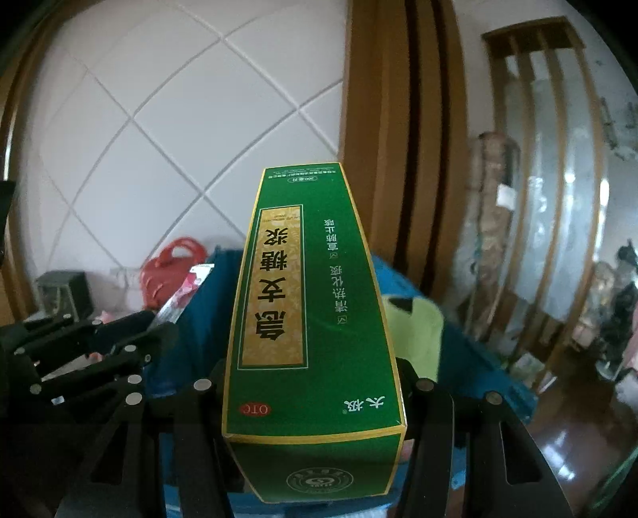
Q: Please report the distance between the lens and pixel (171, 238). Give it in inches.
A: 27.8 inches
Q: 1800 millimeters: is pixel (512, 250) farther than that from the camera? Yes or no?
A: no
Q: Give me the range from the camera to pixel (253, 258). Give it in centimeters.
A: 11.1 centimeters
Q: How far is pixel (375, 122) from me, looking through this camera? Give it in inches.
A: 25.3 inches
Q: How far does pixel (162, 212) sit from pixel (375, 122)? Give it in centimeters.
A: 72.3 centimeters
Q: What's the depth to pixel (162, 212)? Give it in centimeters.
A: 67.0 centimeters
